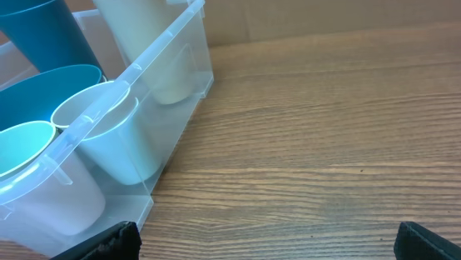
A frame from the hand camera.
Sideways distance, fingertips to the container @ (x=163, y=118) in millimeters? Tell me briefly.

121 mm left, approximately.

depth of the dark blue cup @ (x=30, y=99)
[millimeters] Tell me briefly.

Depth: 378 mm.

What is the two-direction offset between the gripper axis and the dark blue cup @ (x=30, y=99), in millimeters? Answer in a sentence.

Move the gripper 332 mm left and 35 mm down.

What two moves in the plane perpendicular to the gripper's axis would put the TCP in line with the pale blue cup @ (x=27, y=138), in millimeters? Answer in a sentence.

The sideways and vertical offset from the gripper's axis to the pale blue cup @ (x=27, y=138) is 225 mm left and 34 mm down.

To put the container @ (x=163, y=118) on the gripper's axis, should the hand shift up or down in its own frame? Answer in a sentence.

To aim directly at the container @ (x=163, y=118), the end effector must shift, in its own frame, down.

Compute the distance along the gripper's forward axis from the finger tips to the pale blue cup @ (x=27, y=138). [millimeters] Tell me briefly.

About 156 mm, forward only.

